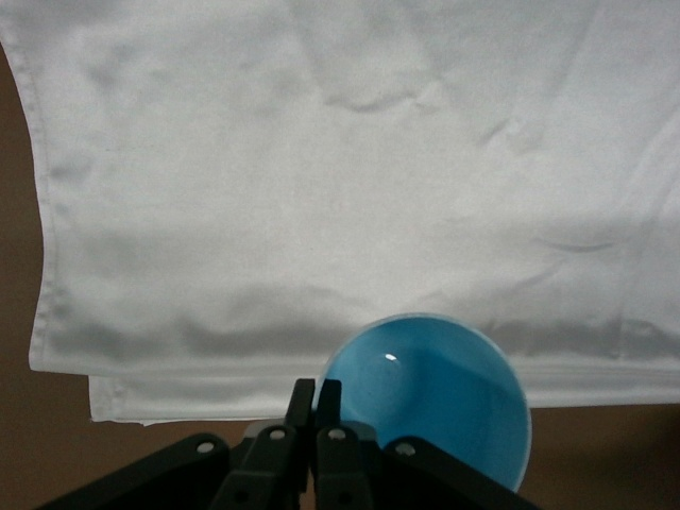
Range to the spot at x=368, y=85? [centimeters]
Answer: 29.2 cm
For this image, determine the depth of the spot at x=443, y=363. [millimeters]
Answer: 202 mm
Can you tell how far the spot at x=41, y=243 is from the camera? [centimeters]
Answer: 32.0 cm
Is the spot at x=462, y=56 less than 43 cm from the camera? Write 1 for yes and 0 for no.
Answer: 1
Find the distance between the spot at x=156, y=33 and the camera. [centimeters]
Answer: 29.4 cm
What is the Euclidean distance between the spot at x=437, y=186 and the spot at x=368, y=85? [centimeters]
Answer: 8.7 cm
